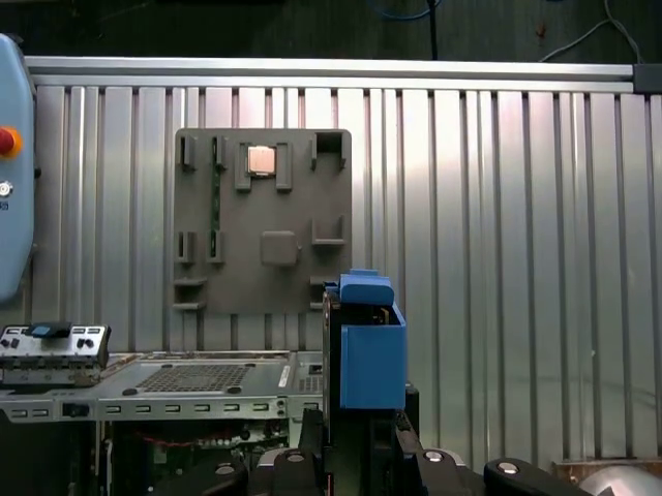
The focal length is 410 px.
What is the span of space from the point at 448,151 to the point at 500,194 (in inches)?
3.25

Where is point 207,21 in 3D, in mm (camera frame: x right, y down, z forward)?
(-403, -753, 1317)

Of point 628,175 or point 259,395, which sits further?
point 628,175

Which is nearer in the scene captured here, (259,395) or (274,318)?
(259,395)

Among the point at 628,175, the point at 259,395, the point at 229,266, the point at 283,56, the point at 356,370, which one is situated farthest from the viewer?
the point at 283,56

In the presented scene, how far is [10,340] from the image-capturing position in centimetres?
34.3

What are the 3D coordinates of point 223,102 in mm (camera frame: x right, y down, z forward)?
(-128, -179, 487)

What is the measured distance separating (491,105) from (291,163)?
0.26 metres

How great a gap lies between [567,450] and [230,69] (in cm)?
61.3

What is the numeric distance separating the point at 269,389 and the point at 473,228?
12.17 inches

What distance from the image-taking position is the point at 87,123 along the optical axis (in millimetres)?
479

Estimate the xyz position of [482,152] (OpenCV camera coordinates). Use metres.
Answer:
(0.185, -0.123, 0.499)

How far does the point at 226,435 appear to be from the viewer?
0.45m

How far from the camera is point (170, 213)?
47.8 cm

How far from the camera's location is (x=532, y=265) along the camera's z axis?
49.4 cm

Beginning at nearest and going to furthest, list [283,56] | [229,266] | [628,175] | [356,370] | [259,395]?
[356,370]
[259,395]
[229,266]
[628,175]
[283,56]

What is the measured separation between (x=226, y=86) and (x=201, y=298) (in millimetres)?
253

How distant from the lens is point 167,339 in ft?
1.55

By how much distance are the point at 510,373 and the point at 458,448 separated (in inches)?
4.30

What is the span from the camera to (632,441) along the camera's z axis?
19.38 inches

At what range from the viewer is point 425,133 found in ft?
1.63

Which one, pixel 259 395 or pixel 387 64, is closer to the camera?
pixel 259 395

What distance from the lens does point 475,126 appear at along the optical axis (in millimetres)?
501
